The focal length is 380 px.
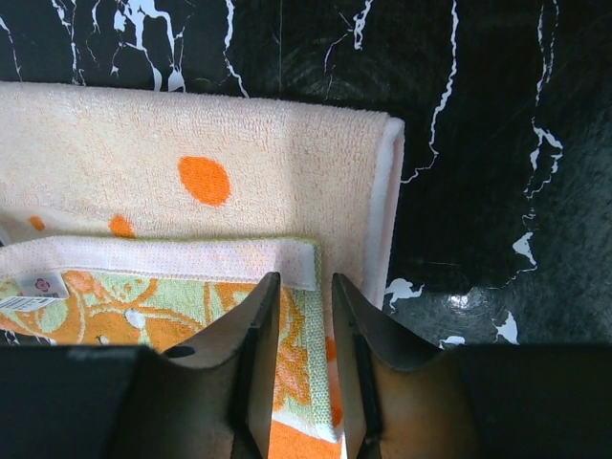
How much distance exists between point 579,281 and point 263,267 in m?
0.114

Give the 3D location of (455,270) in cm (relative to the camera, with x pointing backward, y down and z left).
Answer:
(-13.7, 1.3, -5.3)

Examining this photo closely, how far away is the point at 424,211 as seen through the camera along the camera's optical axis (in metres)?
0.133

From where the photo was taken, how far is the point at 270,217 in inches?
6.01

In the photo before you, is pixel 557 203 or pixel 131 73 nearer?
pixel 557 203

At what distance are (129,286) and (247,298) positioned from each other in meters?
0.114

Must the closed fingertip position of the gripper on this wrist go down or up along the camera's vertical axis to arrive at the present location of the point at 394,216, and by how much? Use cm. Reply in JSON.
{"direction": "up", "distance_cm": 2.5}

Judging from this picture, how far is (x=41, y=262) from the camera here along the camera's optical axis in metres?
0.208

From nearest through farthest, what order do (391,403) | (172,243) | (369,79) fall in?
(391,403) < (369,79) < (172,243)

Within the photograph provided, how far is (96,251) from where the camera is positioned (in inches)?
7.59

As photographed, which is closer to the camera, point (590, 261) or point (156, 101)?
point (590, 261)

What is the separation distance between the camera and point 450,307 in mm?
143

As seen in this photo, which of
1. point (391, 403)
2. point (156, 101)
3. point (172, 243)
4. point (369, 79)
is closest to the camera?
point (391, 403)

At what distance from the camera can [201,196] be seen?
0.162 metres

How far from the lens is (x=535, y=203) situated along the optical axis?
0.118 metres

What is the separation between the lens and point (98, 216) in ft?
0.640

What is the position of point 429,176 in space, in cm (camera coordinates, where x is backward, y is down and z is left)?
(-12.8, -2.0, -4.1)

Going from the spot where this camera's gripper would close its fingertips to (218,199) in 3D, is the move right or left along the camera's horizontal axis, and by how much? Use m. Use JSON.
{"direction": "left", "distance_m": 0.037}

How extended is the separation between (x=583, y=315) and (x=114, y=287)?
0.214m

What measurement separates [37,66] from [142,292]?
0.402 ft

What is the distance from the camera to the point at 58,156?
0.601 feet

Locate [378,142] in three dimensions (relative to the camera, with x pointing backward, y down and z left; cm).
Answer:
(-11.7, -2.8, -2.1)

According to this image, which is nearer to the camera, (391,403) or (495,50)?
(391,403)

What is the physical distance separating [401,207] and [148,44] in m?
0.121

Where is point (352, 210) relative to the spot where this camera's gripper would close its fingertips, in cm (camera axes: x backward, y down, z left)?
(1.6, -2.7, -1.7)

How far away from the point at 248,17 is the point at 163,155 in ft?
0.210

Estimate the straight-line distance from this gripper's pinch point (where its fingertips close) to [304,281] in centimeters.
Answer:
0.4
